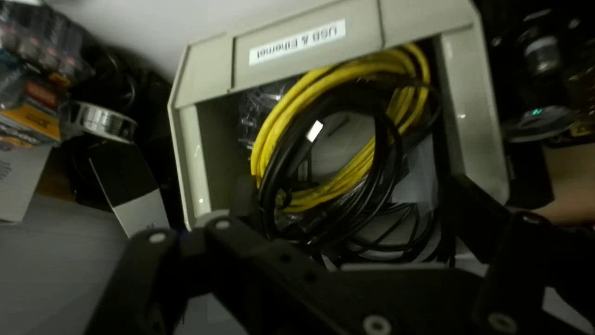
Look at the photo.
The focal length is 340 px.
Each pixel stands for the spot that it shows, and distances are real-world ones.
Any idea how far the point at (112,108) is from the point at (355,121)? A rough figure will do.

23 cm

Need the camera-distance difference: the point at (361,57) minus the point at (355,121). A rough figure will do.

-9 cm

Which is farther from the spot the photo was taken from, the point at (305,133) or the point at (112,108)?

the point at (112,108)

